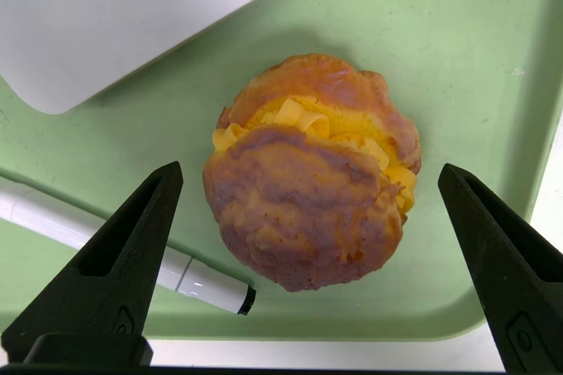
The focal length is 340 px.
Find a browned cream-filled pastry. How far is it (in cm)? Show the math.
Pixel: (313, 165)
Edges: (273, 280), (350, 65)
Size in pixels = √((350 − 273)² + (280 − 65)²) = 228 px
Real size ≈ 6.6 cm
Depth = focal length × real size / size in pixels = 340 × 6.6 / 228 = 9.8 cm
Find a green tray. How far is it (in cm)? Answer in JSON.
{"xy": [473, 58], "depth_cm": 12.2}
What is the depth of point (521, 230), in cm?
8.6
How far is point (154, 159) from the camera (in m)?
0.149
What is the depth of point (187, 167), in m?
0.149
